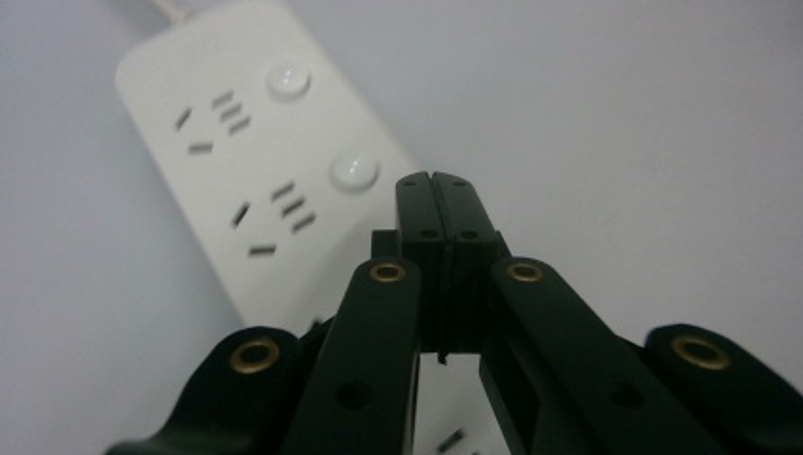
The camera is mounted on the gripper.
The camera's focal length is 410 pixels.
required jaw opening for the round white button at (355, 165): 1.4 centimeters.
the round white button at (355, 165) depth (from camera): 12.6 centimeters.
